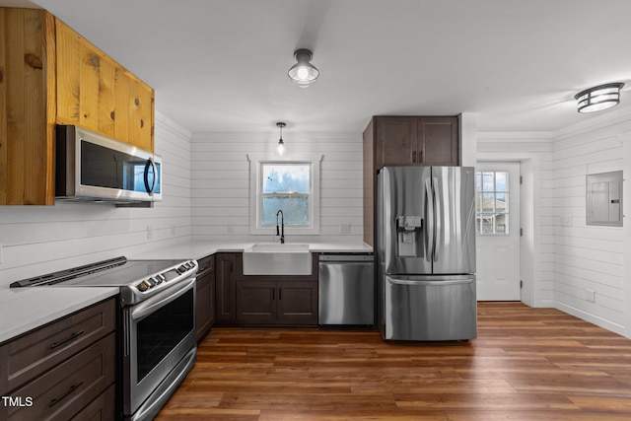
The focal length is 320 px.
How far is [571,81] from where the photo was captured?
2.65m

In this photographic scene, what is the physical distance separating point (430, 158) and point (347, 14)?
220cm

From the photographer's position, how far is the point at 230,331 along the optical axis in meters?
3.48

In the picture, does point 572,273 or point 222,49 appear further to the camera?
point 572,273

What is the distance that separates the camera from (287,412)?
2123 millimetres

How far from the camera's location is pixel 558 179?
427cm

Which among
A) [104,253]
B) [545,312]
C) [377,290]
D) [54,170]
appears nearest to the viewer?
[54,170]

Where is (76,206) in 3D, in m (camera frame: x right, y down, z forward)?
(-1.74, -0.03, 2.30)

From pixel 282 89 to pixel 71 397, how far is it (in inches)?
98.5

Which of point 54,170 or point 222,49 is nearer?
point 54,170

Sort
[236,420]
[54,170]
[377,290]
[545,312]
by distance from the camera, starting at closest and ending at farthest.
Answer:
[54,170]
[236,420]
[377,290]
[545,312]

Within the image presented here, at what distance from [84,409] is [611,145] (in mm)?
5155

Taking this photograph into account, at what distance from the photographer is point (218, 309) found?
3.54 m

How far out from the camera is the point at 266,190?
4.35 metres

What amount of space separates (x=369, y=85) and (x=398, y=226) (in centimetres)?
138

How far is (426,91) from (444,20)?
3.67 feet

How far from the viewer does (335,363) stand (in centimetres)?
279

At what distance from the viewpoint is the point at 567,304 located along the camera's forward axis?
13.5ft

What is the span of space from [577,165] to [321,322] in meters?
3.73

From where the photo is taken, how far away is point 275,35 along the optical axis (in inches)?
76.4

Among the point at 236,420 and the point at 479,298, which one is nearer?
the point at 236,420

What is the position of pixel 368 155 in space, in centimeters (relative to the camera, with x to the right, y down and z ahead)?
(65, -68, 392)

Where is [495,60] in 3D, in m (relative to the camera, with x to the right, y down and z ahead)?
(1.30, -1.08, 2.29)
